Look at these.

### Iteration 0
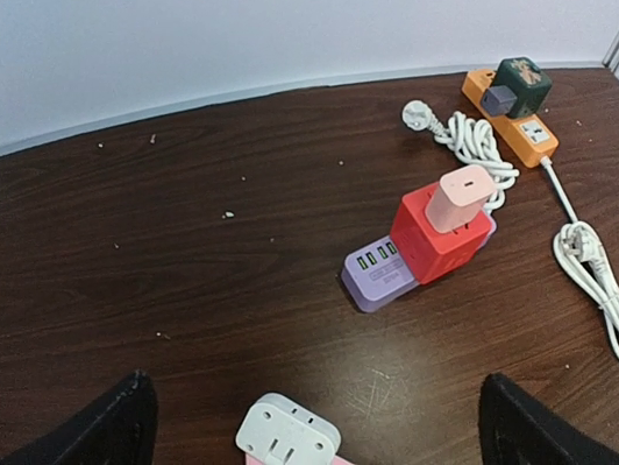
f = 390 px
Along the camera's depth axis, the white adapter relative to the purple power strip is closer.
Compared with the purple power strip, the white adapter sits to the left in the photo.
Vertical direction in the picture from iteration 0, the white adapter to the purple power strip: up.

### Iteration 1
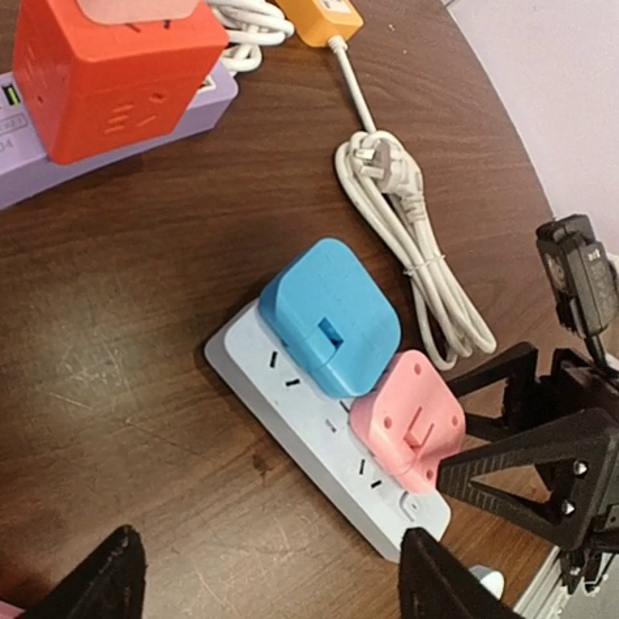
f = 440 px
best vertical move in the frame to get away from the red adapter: down
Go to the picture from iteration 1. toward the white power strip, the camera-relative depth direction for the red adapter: farther
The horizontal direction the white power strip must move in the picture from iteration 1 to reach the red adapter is left.
